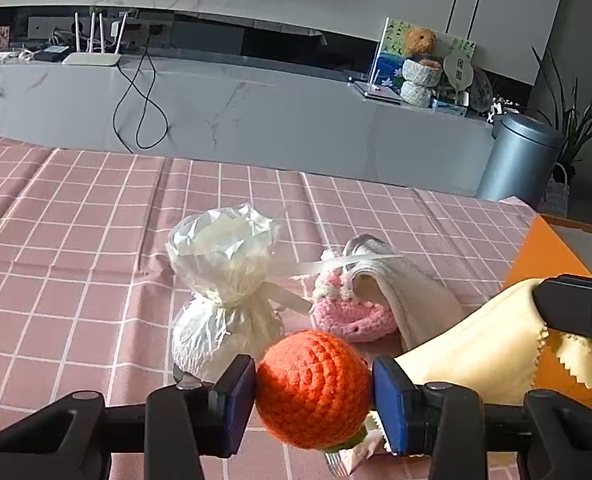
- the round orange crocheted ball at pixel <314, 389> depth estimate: 0.13 metres
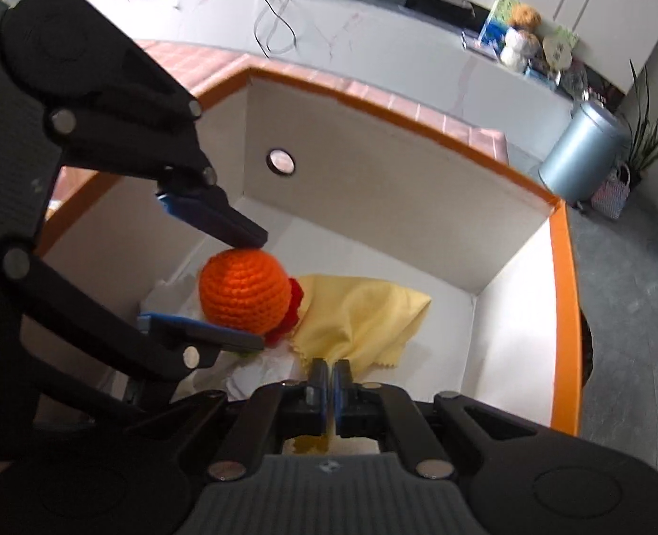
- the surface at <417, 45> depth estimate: 1.19 metres
